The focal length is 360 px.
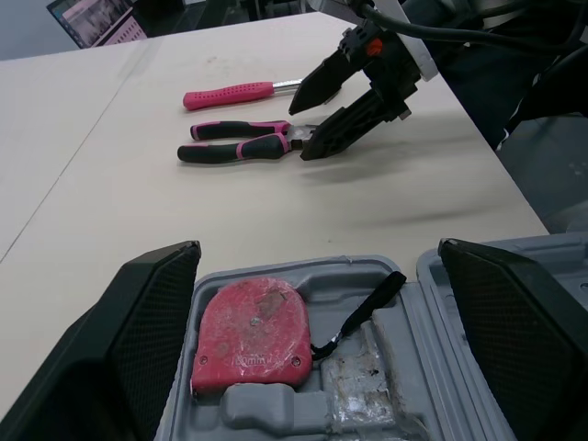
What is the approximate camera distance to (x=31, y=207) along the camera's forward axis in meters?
0.35

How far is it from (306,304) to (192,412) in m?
0.08

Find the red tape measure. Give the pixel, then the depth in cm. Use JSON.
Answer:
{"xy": [253, 332], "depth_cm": 19.3}

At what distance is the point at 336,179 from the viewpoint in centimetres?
29.4

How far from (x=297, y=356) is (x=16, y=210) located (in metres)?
0.33

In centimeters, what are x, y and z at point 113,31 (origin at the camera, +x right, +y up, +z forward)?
(-41.1, 44.8, 83.0)

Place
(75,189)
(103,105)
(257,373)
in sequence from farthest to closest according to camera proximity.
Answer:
(103,105) > (75,189) > (257,373)

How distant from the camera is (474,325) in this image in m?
0.09

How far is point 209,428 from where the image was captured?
0.17m

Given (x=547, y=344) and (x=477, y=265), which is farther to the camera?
(x=477, y=265)

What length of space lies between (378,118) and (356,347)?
17.2cm

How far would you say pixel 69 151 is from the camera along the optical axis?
0.41 meters

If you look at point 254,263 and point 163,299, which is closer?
point 163,299

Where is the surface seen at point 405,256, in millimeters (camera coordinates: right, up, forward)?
(74, -21, 231)

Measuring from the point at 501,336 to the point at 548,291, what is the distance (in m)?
0.01

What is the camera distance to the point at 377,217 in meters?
0.26

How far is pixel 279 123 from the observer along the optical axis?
0.33 m

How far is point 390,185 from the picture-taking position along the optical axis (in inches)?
10.98
